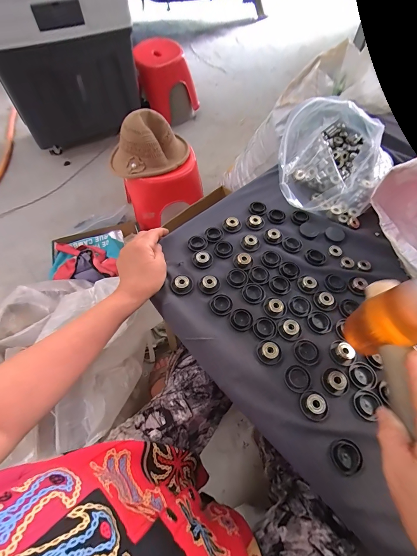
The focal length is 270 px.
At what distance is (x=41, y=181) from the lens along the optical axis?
127.0 cm

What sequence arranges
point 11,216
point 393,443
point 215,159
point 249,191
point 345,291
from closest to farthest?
point 393,443 < point 345,291 < point 249,191 < point 11,216 < point 215,159

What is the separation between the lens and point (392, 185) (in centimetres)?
39.1

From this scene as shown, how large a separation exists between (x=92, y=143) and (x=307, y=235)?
141.0 centimetres

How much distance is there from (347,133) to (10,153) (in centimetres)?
147.8

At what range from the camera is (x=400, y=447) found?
0.701ft

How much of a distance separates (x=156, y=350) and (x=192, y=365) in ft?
1.54

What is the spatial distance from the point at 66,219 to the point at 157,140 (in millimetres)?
616

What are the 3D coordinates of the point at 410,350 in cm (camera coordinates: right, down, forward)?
(19.2, 6.8, 25.5)

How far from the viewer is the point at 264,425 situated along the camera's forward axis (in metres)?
0.33

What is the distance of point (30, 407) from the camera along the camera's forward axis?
0.31m

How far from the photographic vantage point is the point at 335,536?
322mm

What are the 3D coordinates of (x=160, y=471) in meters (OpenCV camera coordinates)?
(-0.066, 0.263, 0.365)

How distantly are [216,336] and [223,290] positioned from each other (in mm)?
75

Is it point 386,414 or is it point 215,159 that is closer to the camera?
point 386,414

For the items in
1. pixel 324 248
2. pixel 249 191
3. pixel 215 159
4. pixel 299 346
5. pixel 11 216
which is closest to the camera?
pixel 299 346

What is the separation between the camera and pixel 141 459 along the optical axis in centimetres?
35.6

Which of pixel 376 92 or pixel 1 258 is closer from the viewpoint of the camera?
pixel 376 92

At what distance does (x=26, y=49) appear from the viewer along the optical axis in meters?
1.00

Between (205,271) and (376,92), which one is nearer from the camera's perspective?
(205,271)

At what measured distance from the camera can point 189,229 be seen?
47.4 cm

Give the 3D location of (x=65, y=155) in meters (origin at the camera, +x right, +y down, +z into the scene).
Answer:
(-0.724, -0.624, 1.362)

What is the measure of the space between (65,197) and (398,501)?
4.691 feet
